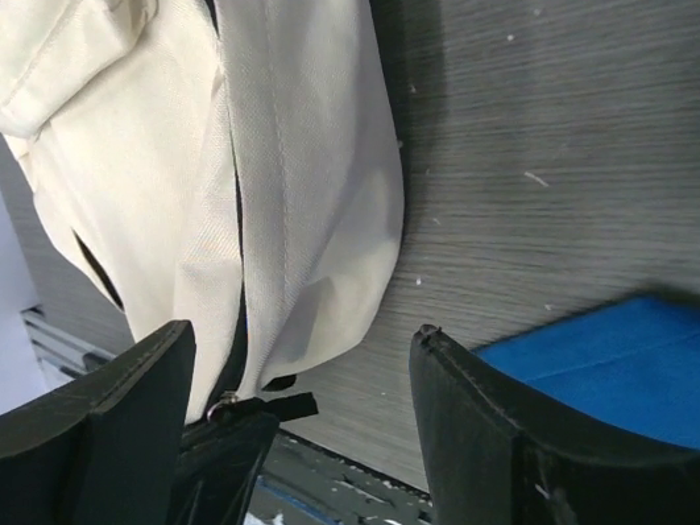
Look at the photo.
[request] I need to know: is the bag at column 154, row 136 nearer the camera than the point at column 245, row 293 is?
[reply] Nope
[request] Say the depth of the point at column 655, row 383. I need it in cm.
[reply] 19.9
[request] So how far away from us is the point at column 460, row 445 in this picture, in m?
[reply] 0.100
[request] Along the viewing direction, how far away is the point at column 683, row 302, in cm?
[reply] 19.5
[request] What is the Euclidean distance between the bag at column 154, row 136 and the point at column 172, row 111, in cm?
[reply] 1.8
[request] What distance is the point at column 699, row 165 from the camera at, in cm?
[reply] 17.8
